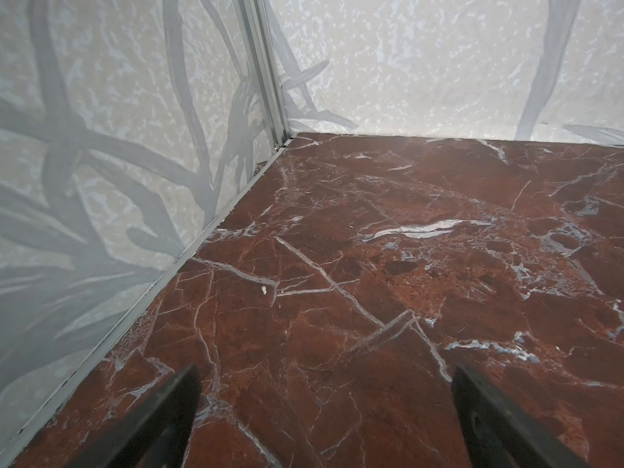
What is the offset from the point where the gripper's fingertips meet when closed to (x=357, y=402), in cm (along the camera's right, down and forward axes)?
(2.4, 4.8, 6.8)

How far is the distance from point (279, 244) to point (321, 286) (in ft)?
0.228

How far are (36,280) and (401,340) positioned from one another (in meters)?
0.304

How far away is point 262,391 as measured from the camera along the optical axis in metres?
0.178

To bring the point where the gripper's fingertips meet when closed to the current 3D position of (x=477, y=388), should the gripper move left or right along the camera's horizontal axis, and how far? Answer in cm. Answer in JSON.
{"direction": "right", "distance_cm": 4.6}

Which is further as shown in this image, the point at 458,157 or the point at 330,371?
the point at 458,157

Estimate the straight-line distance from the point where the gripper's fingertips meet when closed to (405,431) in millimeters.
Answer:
92

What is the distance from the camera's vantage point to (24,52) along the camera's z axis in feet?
0.689

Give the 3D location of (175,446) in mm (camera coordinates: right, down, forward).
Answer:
(-42, 62, 84)

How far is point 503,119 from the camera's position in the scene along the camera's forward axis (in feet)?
1.170

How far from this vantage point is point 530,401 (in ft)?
0.480

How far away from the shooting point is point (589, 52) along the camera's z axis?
0.283 meters

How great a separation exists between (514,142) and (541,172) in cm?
6.7

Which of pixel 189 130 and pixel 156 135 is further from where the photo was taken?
pixel 189 130

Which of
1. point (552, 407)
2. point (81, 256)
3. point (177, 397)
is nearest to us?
point (177, 397)

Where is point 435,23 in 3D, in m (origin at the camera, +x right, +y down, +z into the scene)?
(0.158, -0.251, 0.323)

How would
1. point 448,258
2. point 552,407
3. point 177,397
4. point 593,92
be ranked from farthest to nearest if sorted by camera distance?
point 593,92 → point 448,258 → point 552,407 → point 177,397

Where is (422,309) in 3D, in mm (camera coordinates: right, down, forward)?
(85, 54, 197)

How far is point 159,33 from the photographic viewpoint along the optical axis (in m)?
0.295

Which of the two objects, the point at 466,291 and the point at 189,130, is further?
the point at 189,130

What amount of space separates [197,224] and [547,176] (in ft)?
1.432

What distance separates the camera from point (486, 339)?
174 mm

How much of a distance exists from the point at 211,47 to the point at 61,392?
395 mm

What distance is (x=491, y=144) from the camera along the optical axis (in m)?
0.333

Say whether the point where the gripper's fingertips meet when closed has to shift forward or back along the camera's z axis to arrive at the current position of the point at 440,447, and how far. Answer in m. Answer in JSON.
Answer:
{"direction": "forward", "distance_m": 0.046}

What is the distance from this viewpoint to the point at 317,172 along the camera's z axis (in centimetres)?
35.7

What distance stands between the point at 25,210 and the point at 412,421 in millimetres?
321
